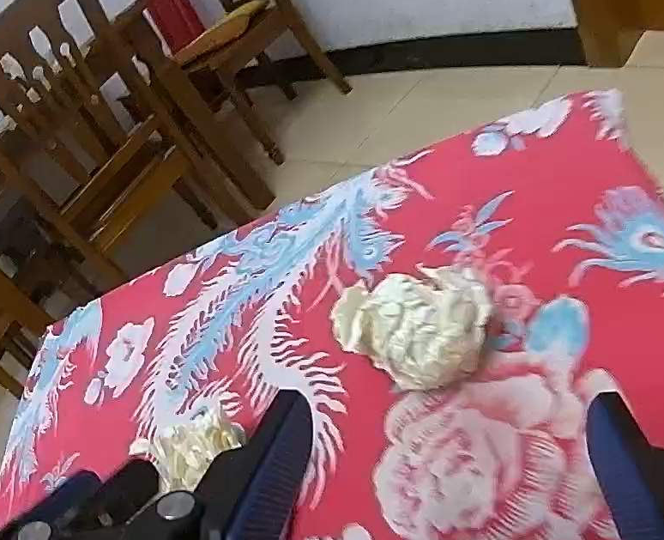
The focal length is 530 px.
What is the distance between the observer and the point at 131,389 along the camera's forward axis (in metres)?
0.368

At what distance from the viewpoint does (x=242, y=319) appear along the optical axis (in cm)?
34.6

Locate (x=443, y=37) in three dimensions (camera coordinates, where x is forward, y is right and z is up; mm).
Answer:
(1536, 329, 740)

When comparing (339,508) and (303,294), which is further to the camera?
(303,294)

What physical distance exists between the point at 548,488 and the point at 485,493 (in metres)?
0.025

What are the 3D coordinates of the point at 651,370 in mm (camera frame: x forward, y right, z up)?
(180, 125, -41)

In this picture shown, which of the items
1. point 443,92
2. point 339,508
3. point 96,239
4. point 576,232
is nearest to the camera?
point 339,508

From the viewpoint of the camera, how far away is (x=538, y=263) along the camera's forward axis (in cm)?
24.8

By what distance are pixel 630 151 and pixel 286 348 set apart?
0.231m

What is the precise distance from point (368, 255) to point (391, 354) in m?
0.116

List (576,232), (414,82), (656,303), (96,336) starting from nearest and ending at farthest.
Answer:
(656,303)
(576,232)
(96,336)
(414,82)

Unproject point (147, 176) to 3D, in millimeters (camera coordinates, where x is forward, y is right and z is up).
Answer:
(1169, -439, 211)

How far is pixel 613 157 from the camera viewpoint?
26.5 centimetres

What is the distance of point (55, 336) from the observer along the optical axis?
1.657ft

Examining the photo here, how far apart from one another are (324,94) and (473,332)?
1.923 m

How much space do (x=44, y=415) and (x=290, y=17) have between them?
5.235ft

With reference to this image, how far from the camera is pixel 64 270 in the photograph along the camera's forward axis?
57.91 inches

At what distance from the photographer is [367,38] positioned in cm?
174.9

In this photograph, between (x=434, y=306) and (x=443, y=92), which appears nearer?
(x=434, y=306)

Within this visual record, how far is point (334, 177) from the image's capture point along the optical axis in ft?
5.068

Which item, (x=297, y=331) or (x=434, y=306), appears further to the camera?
(x=297, y=331)

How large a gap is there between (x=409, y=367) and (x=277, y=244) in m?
0.196

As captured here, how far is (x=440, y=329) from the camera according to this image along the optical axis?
0.663ft
